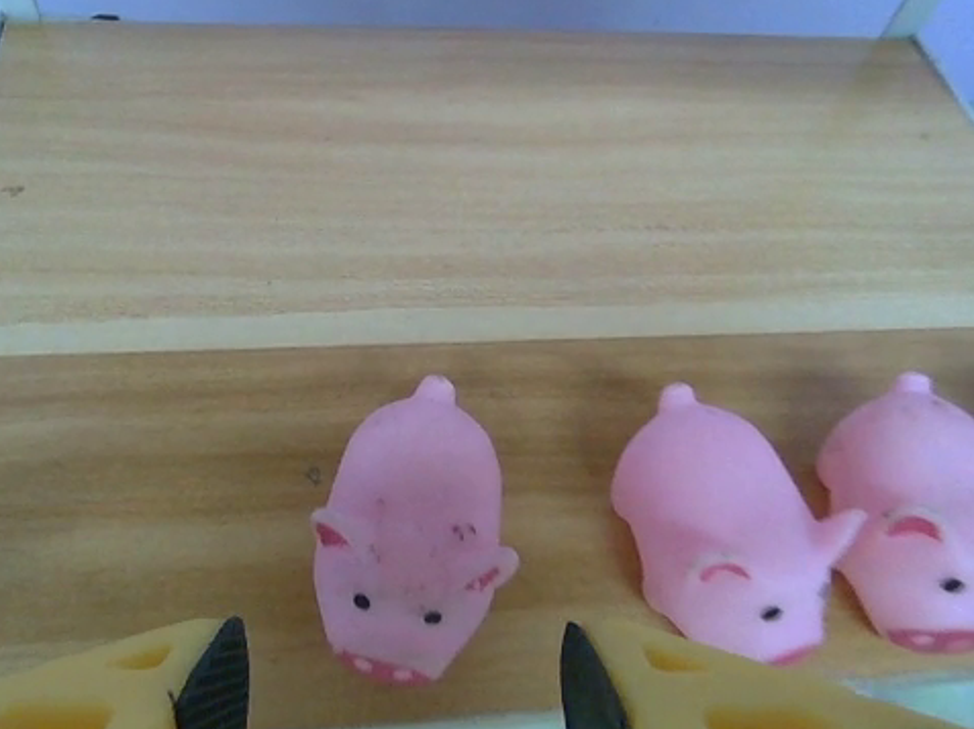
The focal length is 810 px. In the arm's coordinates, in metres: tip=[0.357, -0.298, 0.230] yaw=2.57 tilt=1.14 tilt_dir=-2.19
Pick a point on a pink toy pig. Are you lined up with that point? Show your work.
Pink toy pig: pixel (736, 554)
Where the gripper would land if lowered straight down: (370, 708)
Gap right in the image ≈ 0.056 m
Gap up in the image ≈ 0.020 m
Image right, in the arm's axes = (cos(yaw), sin(yaw)) = (cos(2.57), sin(2.57)) = (-0.841, 0.541)
Image up, in the arm's axes = (-sin(yaw), cos(yaw)) = (-0.541, -0.841)
Move = gap right × image right + gap up × image up = 0.056 × (-0.841, 0.541) + 0.020 × (-0.541, -0.841) = (-0.058, 0.013) m
Goal = tip + move = (0.357, -0.298) + (-0.058, 0.013) = (0.299, -0.285) m
Length of the move = √((-0.058)² + 0.013²) = 0.059 m
Lined up (within 0.02 m)? 0.059 ≥ 0.02, so no
